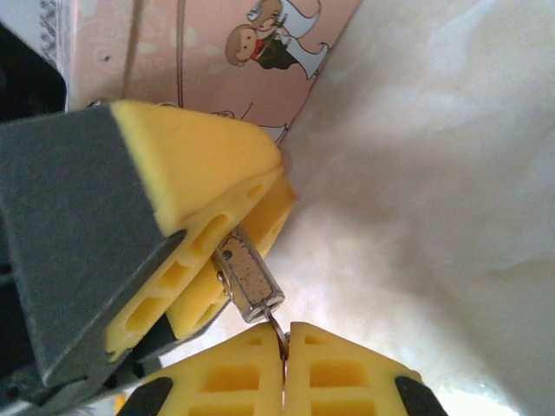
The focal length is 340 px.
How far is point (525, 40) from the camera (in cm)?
7.6
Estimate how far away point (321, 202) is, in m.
0.136
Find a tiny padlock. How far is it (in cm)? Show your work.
Position in the image: (249, 282)
Opposite edges: (240, 313), (280, 289)
Size in the image = √((280 - 240)² + (313 - 289)²) = 47 px
Actual size ≈ 1.3 cm
Depth = focal length × actual size / size in the image = 340 × 1.3 / 47 = 9.4 cm
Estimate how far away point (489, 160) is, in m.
0.083
